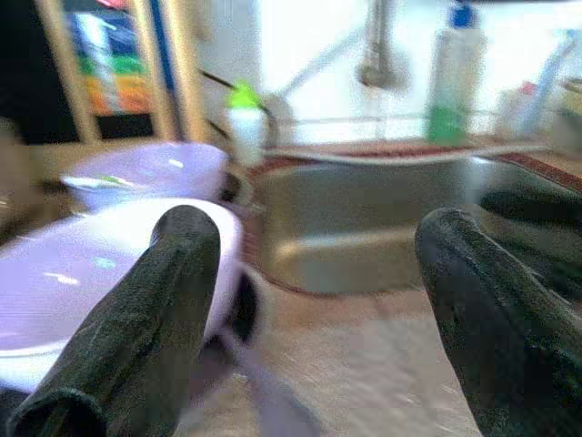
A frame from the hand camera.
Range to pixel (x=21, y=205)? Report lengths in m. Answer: 0.366 m.
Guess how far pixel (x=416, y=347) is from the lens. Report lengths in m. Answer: 0.214 m.
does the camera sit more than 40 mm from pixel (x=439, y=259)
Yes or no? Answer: Yes.
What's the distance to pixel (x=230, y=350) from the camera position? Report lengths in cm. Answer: 18.8 cm.
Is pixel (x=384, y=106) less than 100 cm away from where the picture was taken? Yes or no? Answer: Yes.
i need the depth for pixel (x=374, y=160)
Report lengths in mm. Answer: 545 mm.
